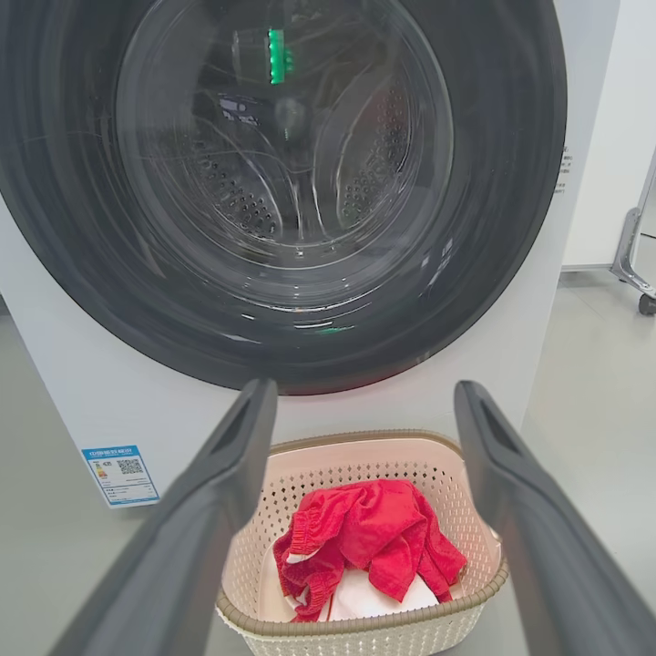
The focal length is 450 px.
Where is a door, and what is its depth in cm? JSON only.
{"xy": [272, 183], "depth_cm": 44.3}
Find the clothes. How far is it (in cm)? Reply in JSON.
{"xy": [363, 547], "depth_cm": 46.0}
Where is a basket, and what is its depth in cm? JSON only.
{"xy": [354, 629], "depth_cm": 36.2}
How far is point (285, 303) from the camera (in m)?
0.47
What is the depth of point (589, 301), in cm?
121.2
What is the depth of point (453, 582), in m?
0.51
